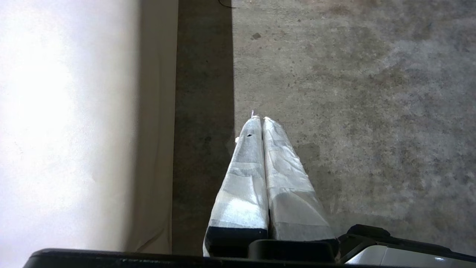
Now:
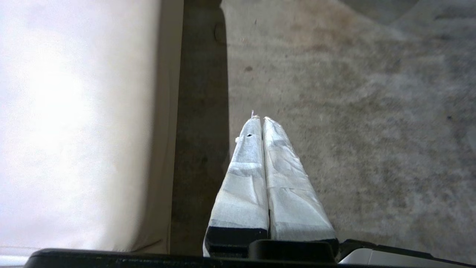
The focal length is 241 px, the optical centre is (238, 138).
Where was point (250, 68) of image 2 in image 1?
[258, 36]
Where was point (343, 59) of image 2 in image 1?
[365, 23]
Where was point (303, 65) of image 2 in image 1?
[318, 31]
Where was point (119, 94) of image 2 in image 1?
[92, 84]
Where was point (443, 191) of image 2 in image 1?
[465, 174]
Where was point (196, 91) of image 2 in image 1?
[198, 63]
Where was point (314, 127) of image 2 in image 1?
[327, 103]
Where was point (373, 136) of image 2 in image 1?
[392, 113]
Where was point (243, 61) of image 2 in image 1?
[250, 27]
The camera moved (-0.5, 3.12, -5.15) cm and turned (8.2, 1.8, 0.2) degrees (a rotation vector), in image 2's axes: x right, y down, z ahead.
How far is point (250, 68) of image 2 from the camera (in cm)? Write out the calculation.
In image 1: (258, 36)
Lens distortion: small
Without the rotation = (258, 36) rotated by (-8.2, -1.8, -0.2) degrees = (249, 75)
Parallax in y = 75 − 68 = 7 px, too small to triangulate
Depth by eye ≈ 78.6 cm
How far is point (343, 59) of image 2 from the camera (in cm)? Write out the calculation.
In image 1: (365, 23)
Lens distortion: small
Without the rotation = (365, 23) rotated by (-8.2, -1.8, -0.2) degrees = (349, 64)
Parallax in x = 349 − 343 = 6 px, too small to triangulate
Depth by eye ≈ 82.6 cm
